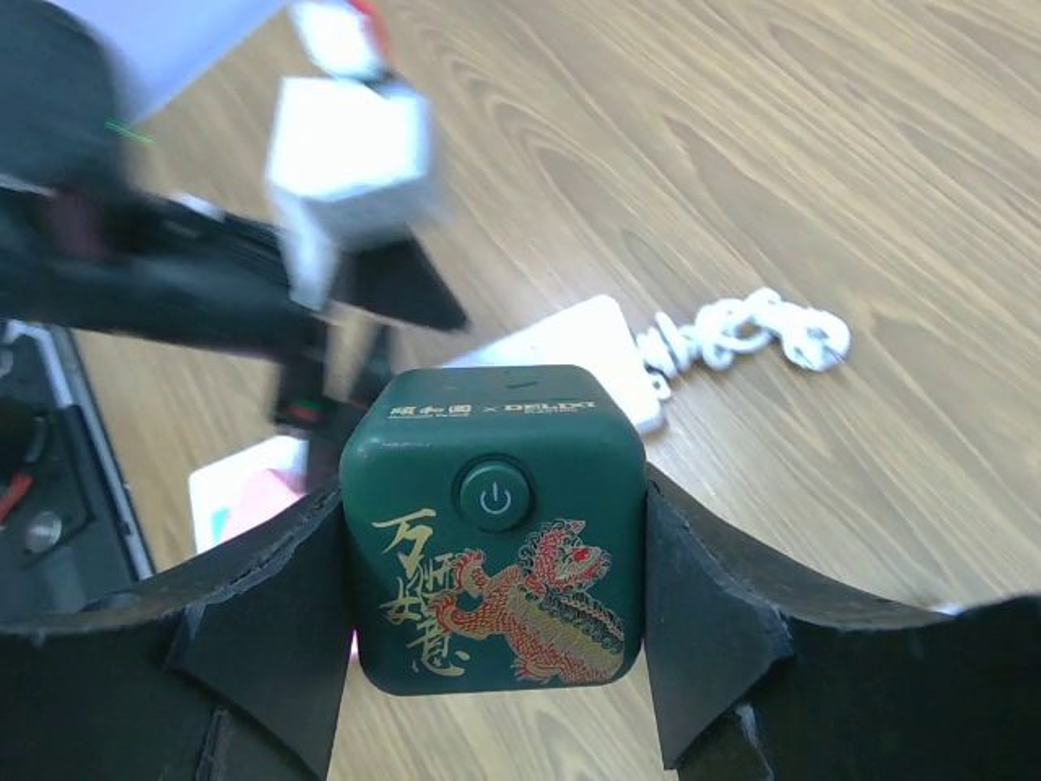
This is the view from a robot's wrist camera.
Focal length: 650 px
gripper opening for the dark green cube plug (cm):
5
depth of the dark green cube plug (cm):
11
